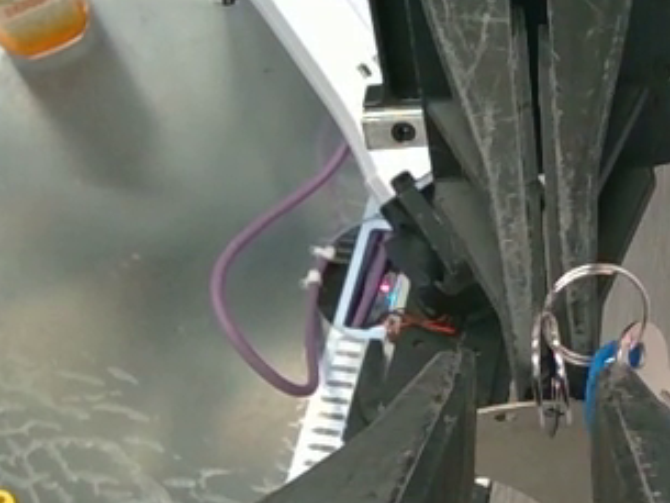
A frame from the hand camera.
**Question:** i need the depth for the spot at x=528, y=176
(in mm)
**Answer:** ~171 millimetres

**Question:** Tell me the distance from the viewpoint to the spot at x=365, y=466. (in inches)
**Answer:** ~3.9 inches

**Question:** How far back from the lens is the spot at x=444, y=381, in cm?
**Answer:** ~12.8 centimetres

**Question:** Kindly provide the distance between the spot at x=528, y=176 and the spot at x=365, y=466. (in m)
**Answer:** ~0.087 metres

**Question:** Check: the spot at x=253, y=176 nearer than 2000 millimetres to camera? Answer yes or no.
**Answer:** Yes

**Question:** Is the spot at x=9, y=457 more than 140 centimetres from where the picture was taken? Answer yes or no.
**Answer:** No

